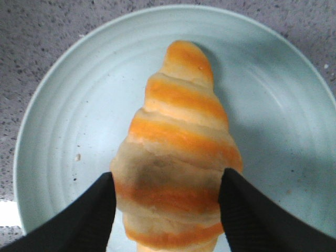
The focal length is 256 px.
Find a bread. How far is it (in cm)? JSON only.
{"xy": [178, 152], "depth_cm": 12.7}
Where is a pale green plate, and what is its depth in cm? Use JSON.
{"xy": [63, 132], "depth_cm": 17.3}
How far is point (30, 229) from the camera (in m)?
0.155
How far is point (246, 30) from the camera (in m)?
0.167
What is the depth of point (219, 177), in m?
0.127
